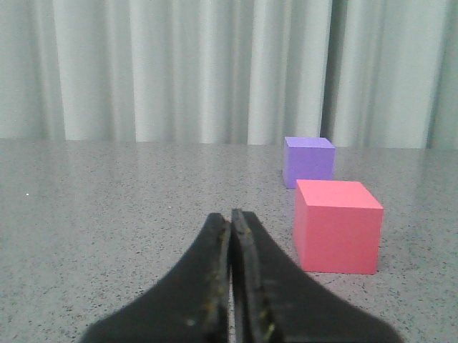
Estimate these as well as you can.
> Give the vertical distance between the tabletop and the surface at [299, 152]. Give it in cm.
Its height is 5.1 cm.
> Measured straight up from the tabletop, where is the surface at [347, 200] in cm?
Its height is 6.1 cm.
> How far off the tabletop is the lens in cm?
The camera is at 17.4 cm.
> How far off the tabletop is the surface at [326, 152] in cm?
It's 5.2 cm up.
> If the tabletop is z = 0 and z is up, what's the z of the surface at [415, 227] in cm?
It's 0.0 cm up.
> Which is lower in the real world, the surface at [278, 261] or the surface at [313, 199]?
It's the surface at [313, 199].
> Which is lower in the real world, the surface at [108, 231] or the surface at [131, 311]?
The surface at [108, 231] is lower.
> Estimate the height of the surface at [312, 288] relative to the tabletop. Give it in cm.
Its height is 12.8 cm.
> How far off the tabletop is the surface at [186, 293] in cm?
Its height is 12.9 cm.
